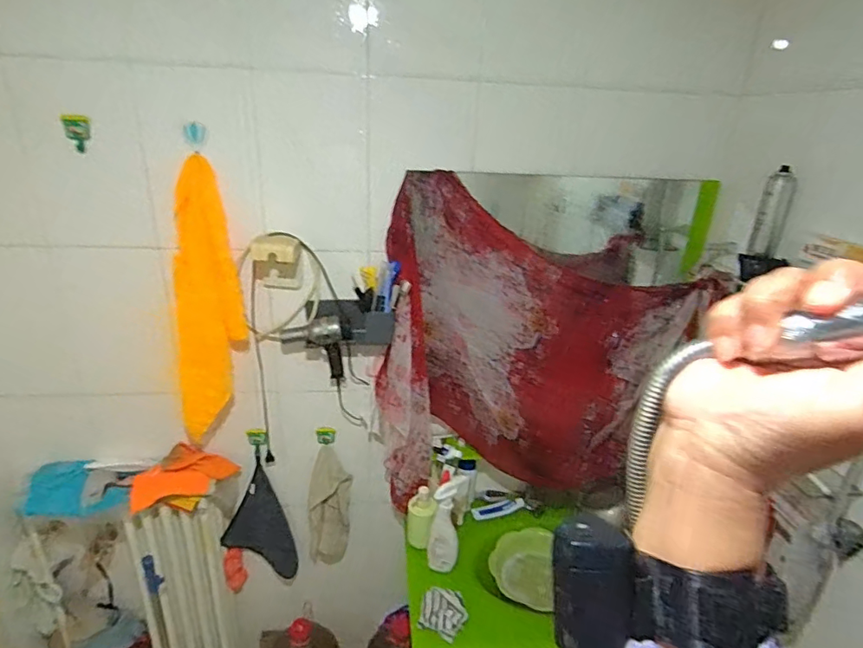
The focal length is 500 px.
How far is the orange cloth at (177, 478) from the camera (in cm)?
137.9
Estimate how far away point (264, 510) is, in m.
1.503
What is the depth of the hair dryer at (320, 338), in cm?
130.3
